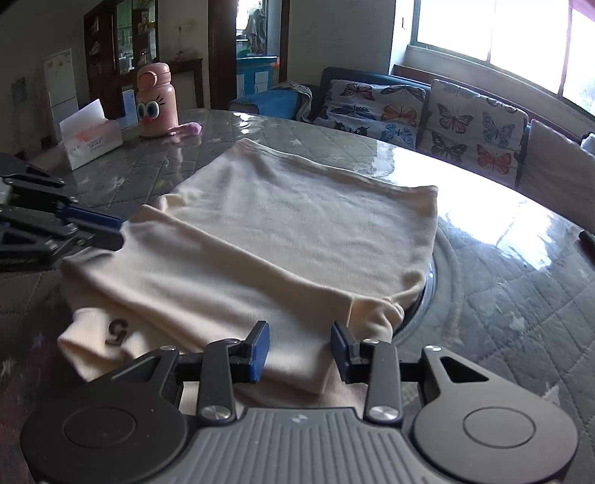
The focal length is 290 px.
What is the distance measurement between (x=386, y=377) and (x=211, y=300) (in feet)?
0.47

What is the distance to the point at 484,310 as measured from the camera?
0.20m

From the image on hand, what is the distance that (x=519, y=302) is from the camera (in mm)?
205

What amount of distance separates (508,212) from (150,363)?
0.45 metres

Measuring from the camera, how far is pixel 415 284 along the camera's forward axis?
0.21 meters

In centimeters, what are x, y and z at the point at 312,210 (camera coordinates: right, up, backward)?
(1.6, 3.2, -29.7)

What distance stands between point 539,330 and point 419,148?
1.53 m

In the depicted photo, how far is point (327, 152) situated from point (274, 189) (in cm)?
14.9

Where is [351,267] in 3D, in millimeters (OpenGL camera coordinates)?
(45, -21, -233)

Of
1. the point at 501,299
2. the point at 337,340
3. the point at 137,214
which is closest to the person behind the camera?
the point at 337,340

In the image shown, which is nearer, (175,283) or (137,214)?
(175,283)

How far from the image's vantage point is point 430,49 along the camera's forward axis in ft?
6.11

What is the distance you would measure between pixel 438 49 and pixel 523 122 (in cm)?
121.1

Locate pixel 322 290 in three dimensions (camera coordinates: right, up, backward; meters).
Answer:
(0.017, -0.031, -0.184)

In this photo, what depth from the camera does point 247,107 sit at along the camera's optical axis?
1.36 metres

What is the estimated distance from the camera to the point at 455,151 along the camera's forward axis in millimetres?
1374

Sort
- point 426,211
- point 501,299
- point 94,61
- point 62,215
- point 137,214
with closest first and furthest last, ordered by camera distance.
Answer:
point 62,215 → point 501,299 → point 137,214 → point 426,211 → point 94,61

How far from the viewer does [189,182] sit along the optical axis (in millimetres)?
318

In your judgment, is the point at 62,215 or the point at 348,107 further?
the point at 348,107

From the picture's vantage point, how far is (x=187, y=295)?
0.620 ft

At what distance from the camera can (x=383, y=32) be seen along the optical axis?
1471 millimetres

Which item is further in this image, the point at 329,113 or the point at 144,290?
the point at 329,113

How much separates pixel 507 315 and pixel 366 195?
20.5 centimetres
